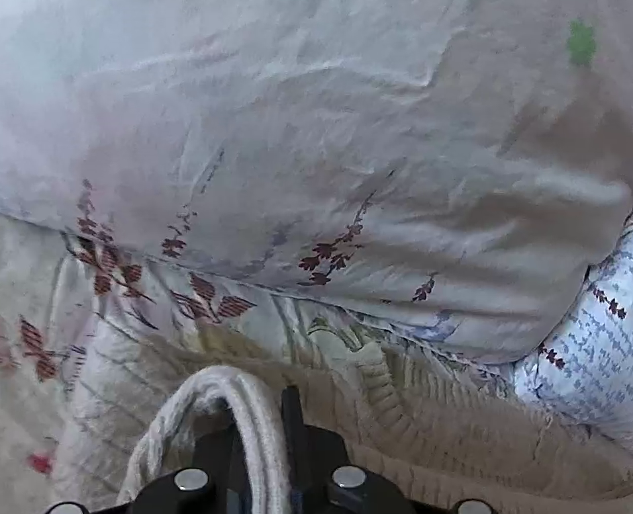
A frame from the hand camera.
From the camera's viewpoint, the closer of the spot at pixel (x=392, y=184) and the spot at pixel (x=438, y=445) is the spot at pixel (x=392, y=184).
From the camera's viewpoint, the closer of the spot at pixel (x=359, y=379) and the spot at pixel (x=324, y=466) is the spot at pixel (x=324, y=466).
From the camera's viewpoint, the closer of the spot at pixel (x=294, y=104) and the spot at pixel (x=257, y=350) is the spot at pixel (x=294, y=104).
